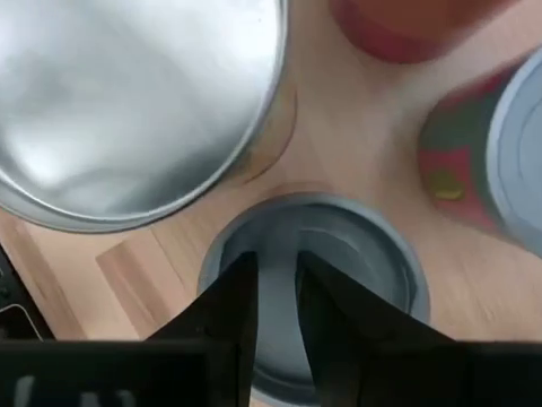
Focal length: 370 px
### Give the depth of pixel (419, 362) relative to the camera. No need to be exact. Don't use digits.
Forty-six millimetres.

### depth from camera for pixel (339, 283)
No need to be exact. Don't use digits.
Eighty-three millimetres.

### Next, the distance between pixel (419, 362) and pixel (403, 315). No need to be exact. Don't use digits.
Twenty-four millimetres.

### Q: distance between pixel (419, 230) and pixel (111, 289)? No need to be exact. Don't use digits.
One hundred seventy-eight millimetres.

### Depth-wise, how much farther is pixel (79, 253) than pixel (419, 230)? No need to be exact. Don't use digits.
Sixty-one millimetres.

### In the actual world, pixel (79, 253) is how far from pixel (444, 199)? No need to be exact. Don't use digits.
Two hundred one millimetres.

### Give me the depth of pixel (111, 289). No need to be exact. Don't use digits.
Two hundred nineteen millimetres.

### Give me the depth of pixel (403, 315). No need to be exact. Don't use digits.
Sixty-nine millimetres.

